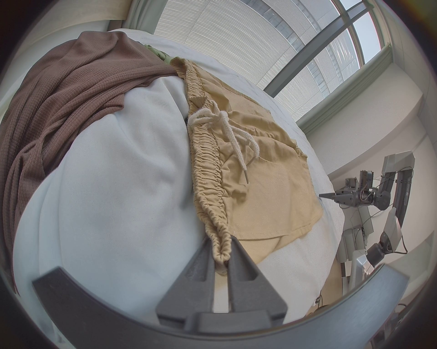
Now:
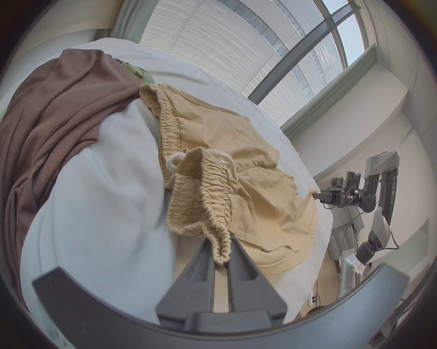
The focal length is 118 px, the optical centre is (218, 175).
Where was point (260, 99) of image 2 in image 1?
[275, 93]
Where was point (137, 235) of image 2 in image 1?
[164, 209]
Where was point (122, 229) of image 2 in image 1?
[147, 202]
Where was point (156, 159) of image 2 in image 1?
[184, 134]
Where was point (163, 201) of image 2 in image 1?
[192, 177]
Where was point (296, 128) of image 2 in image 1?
[312, 124]
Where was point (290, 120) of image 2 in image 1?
[306, 115]
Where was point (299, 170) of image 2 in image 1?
[314, 166]
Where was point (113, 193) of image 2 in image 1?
[139, 161]
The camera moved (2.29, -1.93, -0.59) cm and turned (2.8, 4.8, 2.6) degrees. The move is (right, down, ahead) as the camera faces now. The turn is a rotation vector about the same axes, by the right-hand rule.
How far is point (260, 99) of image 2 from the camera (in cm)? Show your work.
Match in image 1: (275, 93)
Lens distortion: too large to triangulate
Estimated depth ≈ 122.7 cm
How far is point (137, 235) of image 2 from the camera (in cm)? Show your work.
Match in image 1: (164, 209)
Lens distortion: too large to triangulate
Estimated depth ≈ 7.8 cm
